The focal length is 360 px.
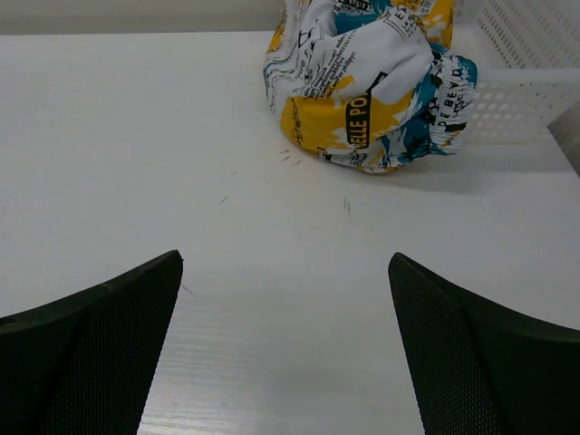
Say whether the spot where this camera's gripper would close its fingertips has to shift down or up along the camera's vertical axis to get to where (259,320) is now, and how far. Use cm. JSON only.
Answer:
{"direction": "down", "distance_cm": 6.2}

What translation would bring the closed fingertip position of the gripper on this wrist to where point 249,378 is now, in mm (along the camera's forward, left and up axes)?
(98, 27, -96)

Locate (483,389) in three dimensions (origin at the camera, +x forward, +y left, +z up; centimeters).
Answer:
(7.4, -3.9, -3.7)

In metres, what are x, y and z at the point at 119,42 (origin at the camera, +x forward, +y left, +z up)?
(0.544, 0.271, 0.261)

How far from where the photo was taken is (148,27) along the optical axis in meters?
0.600

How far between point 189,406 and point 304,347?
0.086 metres

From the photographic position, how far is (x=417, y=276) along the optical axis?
11.5cm

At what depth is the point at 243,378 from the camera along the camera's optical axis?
24.7cm

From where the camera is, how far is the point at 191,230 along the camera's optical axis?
32.4 centimetres

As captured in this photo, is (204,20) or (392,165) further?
(204,20)

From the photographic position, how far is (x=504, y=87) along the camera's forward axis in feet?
0.931

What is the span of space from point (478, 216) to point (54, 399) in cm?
33.0

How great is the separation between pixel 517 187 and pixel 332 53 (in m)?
0.222

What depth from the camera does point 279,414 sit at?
0.767 feet

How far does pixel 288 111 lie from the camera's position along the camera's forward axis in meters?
0.344

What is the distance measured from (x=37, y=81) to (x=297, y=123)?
38.5 cm

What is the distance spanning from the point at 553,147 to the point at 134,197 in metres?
0.433

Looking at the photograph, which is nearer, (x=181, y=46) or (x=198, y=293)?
(x=198, y=293)

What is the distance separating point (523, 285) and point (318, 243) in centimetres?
16.7

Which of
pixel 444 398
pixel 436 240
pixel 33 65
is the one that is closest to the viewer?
pixel 444 398

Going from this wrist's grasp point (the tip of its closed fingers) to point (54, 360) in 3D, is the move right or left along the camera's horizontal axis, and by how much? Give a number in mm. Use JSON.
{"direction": "left", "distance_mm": 44}

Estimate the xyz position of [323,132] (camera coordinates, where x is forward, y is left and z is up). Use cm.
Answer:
(31.8, -2.4, 7.2)

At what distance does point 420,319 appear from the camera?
110 millimetres

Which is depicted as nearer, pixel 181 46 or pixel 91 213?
pixel 91 213

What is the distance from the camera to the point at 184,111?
43.3 cm

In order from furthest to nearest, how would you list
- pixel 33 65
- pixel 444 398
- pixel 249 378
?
1. pixel 33 65
2. pixel 249 378
3. pixel 444 398

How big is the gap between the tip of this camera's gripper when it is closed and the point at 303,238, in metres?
0.165
